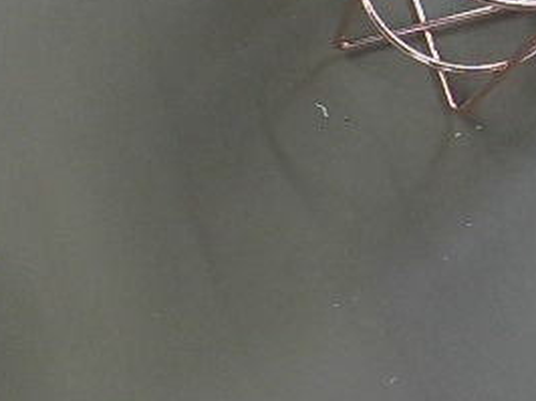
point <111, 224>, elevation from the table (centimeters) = 0.0
